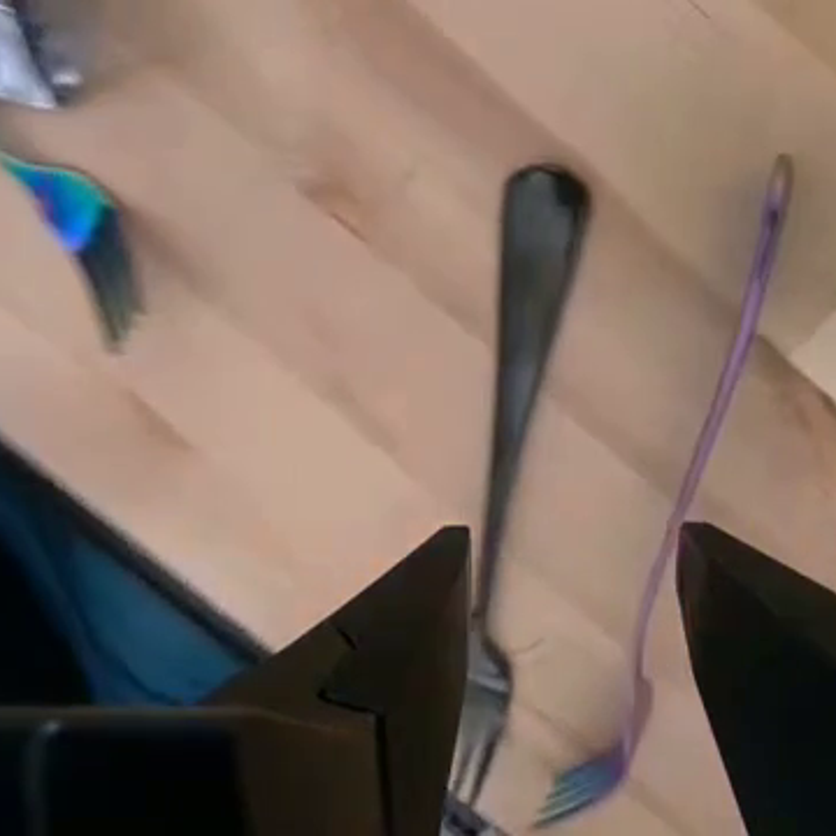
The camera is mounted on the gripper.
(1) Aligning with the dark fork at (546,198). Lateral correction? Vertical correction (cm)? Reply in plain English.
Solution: Move 0.4 centimetres to the left and 4.4 centimetres up to align with the dark fork at (546,198).
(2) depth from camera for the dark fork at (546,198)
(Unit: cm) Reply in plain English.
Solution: Estimated at 15.5 centimetres.
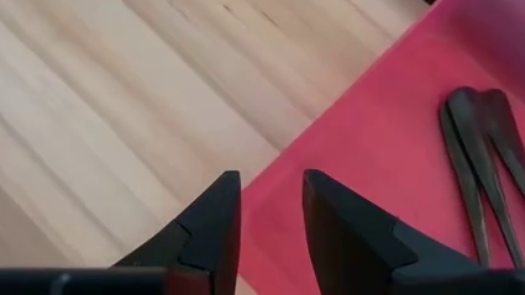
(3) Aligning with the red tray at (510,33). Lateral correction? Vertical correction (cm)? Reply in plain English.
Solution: Move 13.1 centimetres to the right and 2.3 centimetres up to align with the red tray.
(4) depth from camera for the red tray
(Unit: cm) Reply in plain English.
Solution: Estimated at 20.6 centimetres.
